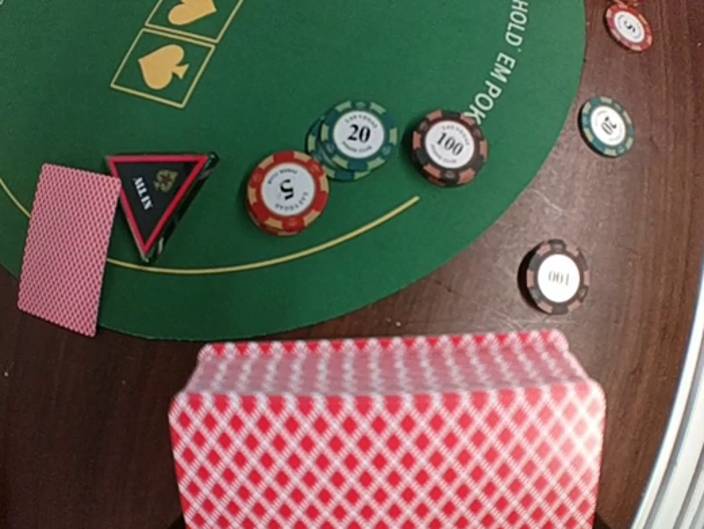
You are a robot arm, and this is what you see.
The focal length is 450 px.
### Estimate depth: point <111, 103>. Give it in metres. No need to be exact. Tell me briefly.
Estimated at 0.24 m.

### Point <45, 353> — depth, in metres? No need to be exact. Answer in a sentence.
It's about 0.23 m away.

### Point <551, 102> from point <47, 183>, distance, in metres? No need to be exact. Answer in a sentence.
I get 0.30 m.

